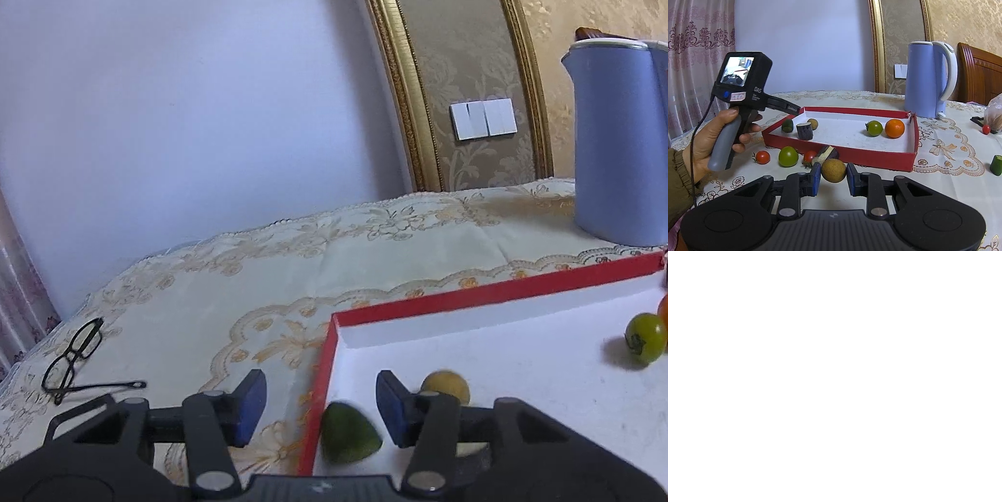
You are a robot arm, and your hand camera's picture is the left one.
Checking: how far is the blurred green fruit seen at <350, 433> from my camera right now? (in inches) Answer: 7.0 inches
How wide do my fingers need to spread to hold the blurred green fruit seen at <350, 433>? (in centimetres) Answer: 3.2 centimetres
